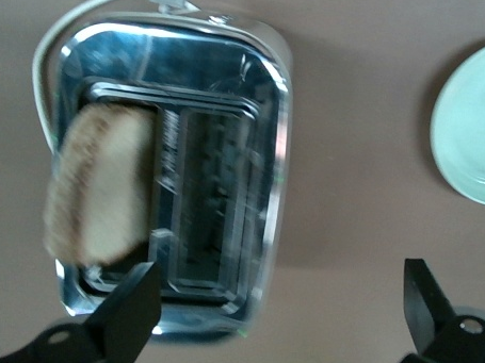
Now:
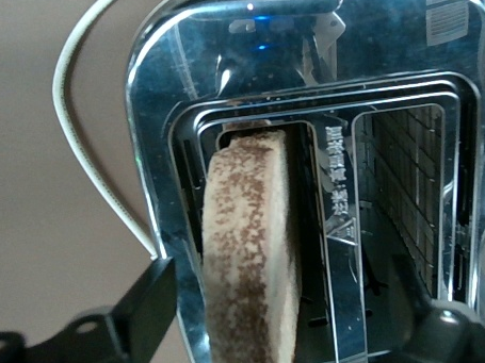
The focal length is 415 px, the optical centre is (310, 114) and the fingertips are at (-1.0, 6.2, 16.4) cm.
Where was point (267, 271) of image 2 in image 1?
[94, 170]
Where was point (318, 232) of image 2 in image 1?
[153, 177]
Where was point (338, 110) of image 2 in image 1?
[177, 105]
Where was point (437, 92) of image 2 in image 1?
[237, 108]
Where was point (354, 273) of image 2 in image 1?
[172, 212]
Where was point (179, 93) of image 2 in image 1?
[88, 70]
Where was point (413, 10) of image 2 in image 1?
[228, 58]
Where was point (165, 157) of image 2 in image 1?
[73, 103]
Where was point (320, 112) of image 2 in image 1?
[168, 103]
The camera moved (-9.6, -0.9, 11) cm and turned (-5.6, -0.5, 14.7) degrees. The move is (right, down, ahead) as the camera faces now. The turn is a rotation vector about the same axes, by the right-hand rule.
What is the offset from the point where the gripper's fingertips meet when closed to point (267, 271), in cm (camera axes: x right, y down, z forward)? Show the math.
Same point in image 1: (94, 170)
Lens distortion: small
Without the rotation = (94, 170) rotated by (5.6, 0.5, -14.7) degrees = (117, 181)
Shift in x = 117 − 267 = -150 px
Pixels from centre = 117 − 310 = -193 px
Depth = (focal length × move right − pixels from centre × move ahead) ÷ shift = (415 × (-9.6) − (-193) × 11) ÷ (-150) = (-3984 − (-2123)) ÷ (-150) = -1861 ÷ (-150) = 12.4 cm
Right of the camera = (x − centre x) × depth ÷ focal length = (267 − 310) × 12.4 ÷ 415 = -1.3 cm
Down from the camera = (y − centre y) × depth ÷ focal length = (271 − 114) × 12.4 ÷ 415 = 4.7 cm
From the fingertips = (right, down, depth) − fingertips = (-1.3, 4.7, 12.4) − (-1.0, 6.2, 16.4) = (-0.3, -1.5, -4.0) cm
If I closed now, would that point be between the fingertips? no
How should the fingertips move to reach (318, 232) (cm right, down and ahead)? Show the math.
Same point in image 1: (153, 177)
Lens distortion: small
Without the rotation = (153, 177) rotated by (5.6, 0.5, -14.7) degrees = (175, 173)
Shift in x = 175 − 318 = -143 px
Pixels from centre = 175 − 310 = -135 px
Depth = (focal length × move right − pixels from centre × move ahead) ÷ shift = (415 × (-9.6) − (-135) × 11) ÷ (-143) = (-3984 − (-1485)) ÷ (-143) = -2499 ÷ (-143) = 17.5 cm
Right of the camera = (x − centre x) × depth ÷ focal length = (318 − 310) × 17.5 ÷ 415 = 0.3 cm
Down from the camera = (y − centre y) × depth ÷ focal length = (232 − 114) × 17.5 ÷ 415 = 5.0 cm
From the fingertips = (right, down, depth) − fingertips = (0.3, 5.0, 17.5) − (-1.0, 6.2, 16.4) = (1.3, -1.2, 1.1) cm
If I closed now, would that point be between the fingertips? maybe
